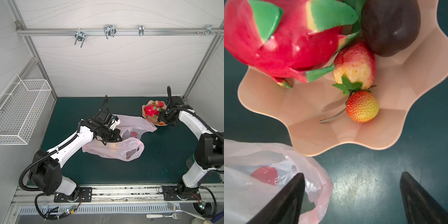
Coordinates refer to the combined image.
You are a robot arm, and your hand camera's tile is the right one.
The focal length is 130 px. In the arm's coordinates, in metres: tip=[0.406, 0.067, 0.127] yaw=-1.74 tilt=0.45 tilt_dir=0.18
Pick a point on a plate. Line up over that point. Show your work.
Plate: at (399, 101)
Going straight down, the gripper lands at: (359, 137)
Error right in the image: about 0.051 m
Error up in the image: about 0.056 m
Image right, in the arm's axes = (cos(yaw), sin(yaw)) = (cos(-1.74), sin(-1.74)) = (-0.168, -0.986)
Image up, in the arm's axes = (-sin(yaw), cos(yaw)) = (0.986, -0.168)
Move = error right * image right + error up * image up = 0.051 * (-0.168, -0.986) + 0.056 * (0.986, -0.168) = (0.047, -0.060) m
New position = tip + move = (0.406, 0.067) + (0.047, -0.060) = (0.453, 0.007) m
Length of the move = sqrt(0.047^2 + (-0.060)^2) = 0.076 m
Lined up to begin with (within 0.02 m)? 0.076 >= 0.02, so no
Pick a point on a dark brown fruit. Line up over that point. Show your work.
Dark brown fruit: at (390, 25)
Going straight down, the gripper lands at: (359, 137)
Error right in the image: about 0.035 m
Error up in the image: about 0.124 m
Image right, in the arm's axes = (cos(yaw), sin(yaw)) = (cos(-1.74), sin(-1.74)) = (-0.168, -0.986)
Image up, in the arm's axes = (-sin(yaw), cos(yaw)) = (0.986, -0.168)
Move = error right * image right + error up * image up = 0.035 * (-0.168, -0.986) + 0.124 * (0.986, -0.168) = (0.116, -0.055) m
New position = tip + move = (0.406, 0.067) + (0.116, -0.055) = (0.522, 0.012) m
Length of the move = sqrt(0.116^2 + (-0.055)^2) = 0.128 m
Lined up to begin with (within 0.02 m)? 0.128 >= 0.02, so no
